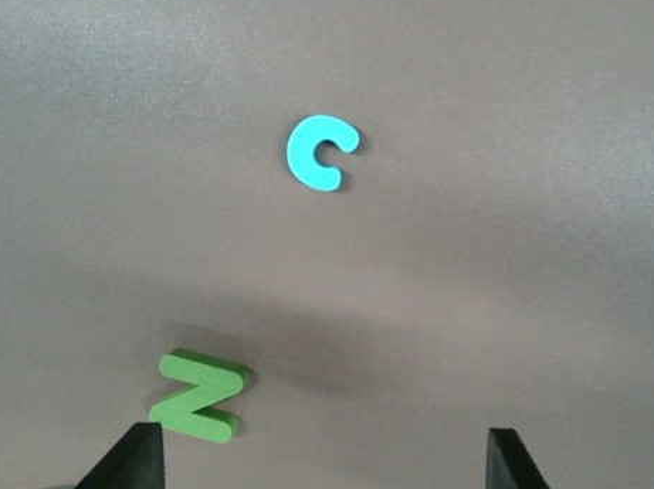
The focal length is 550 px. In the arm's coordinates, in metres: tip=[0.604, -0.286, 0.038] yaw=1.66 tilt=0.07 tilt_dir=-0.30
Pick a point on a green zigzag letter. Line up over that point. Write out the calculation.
Green zigzag letter: at (187, 413)
Going straight down, the gripper lands at: (336, 392)
Offset right in the picture ≈ -0.055 m
Offset up in the picture ≈ -0.005 m
Picture right, in the arm's axes = (cos(yaw), sin(yaw)) = (cos(1.66), sin(1.66)) = (-0.089, 0.996)
Picture up, in the arm's axes = (-sin(yaw), cos(yaw)) = (-0.996, -0.089)
Move = offset right * picture right + offset up * picture up = -0.055 * (-0.089, 0.996) + (-0.005) * (-0.996, -0.089) = (0.010, -0.054) m
New position = tip + move = (0.604, -0.286) + (0.010, -0.054) = (0.614, -0.340) m
Distance to move = sqrt(0.010^2 + (-0.054)^2) = 0.055 m
Lined up already (within 0.02 m)? 0.055 >= 0.02, so no
